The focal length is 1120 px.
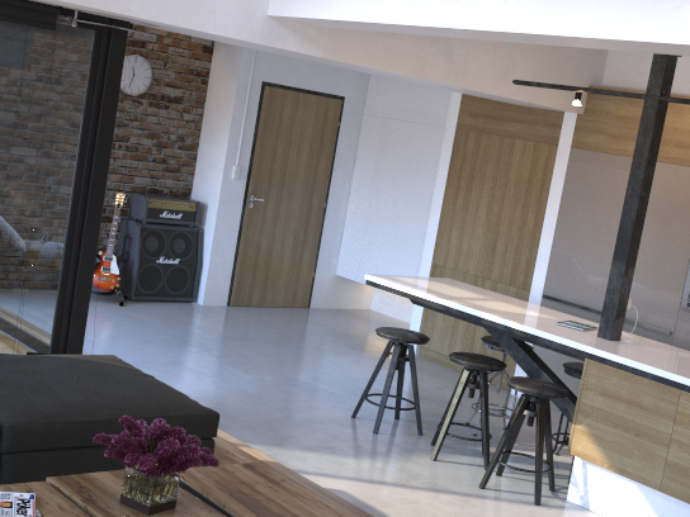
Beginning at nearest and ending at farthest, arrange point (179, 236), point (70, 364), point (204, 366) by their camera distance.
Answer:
1. point (70, 364)
2. point (204, 366)
3. point (179, 236)

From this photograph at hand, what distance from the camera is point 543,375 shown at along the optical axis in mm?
6887

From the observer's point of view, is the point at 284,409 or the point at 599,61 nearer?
the point at 284,409

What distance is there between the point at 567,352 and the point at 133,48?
16.9 ft

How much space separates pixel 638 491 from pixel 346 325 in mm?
4962

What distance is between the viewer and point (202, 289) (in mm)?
10452

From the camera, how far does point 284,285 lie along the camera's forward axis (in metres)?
11.0

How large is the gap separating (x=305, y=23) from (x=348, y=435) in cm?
251

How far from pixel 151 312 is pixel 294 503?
5.97m

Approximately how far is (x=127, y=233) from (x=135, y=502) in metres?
6.67

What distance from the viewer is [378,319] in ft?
37.0

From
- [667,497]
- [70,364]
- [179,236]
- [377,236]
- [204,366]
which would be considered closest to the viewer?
[70,364]

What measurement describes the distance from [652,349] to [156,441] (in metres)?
3.71

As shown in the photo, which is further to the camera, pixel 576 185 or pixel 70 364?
pixel 576 185

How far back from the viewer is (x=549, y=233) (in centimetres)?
867

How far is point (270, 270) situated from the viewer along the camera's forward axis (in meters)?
10.9

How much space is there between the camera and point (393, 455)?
21.9 feet

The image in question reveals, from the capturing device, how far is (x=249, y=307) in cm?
1076

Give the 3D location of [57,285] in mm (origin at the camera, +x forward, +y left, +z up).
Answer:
(6631, 1687, -160)

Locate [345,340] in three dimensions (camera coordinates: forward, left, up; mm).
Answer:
(9943, -7, -724)

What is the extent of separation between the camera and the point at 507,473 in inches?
264

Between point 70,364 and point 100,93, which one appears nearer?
point 70,364

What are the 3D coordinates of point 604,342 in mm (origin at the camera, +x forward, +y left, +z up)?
(6418, -1486, -483)
